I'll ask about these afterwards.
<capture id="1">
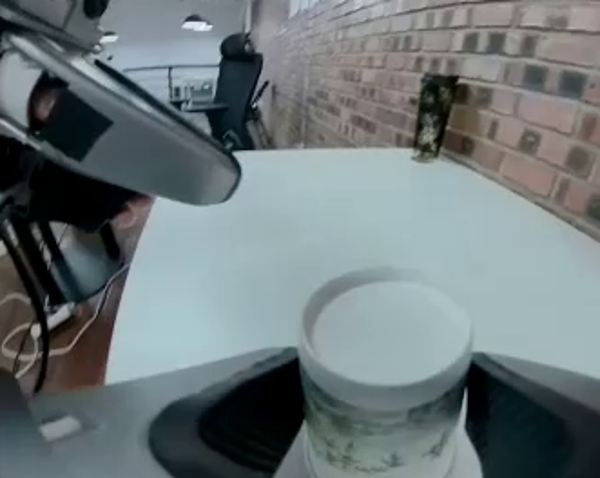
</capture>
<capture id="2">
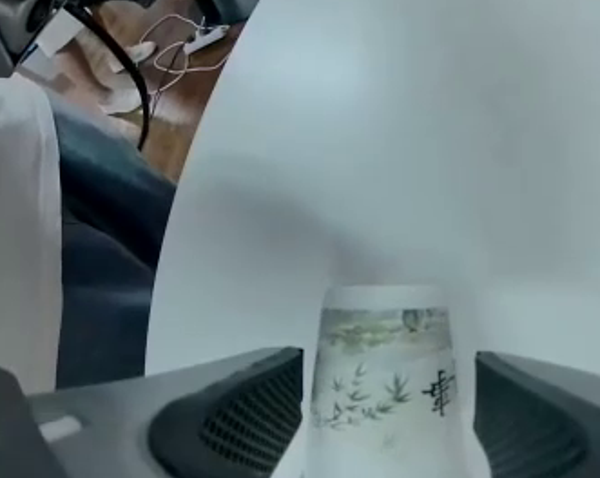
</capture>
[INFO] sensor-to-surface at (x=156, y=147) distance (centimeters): 123
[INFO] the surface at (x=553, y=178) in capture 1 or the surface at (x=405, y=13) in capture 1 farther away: surface at (x=405, y=13) in capture 1
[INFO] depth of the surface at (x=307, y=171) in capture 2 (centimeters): 17
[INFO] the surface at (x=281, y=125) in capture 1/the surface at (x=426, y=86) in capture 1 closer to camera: surface at (x=426, y=86) in capture 1
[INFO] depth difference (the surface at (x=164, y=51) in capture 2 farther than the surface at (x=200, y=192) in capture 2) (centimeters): 112
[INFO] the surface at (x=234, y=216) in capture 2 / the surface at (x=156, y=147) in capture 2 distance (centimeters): 129
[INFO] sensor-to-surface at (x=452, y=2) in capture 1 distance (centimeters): 45
